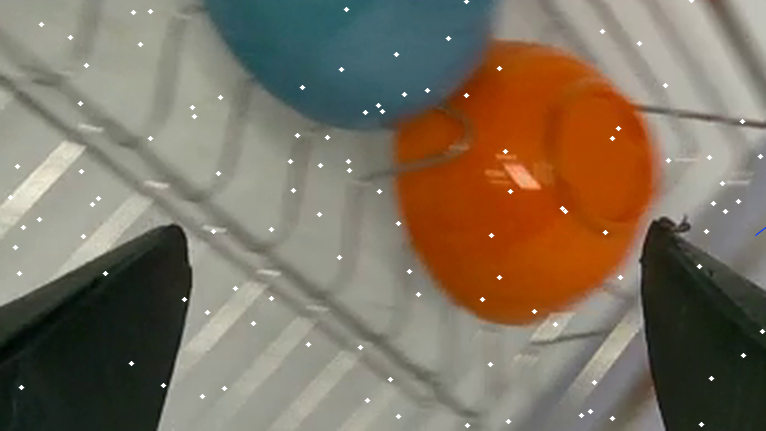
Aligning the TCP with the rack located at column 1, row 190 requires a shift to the left.
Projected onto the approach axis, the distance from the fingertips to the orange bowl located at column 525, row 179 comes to 10.6 centimetres.
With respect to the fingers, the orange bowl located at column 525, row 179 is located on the right.
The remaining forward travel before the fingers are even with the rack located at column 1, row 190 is 10.3 centimetres.
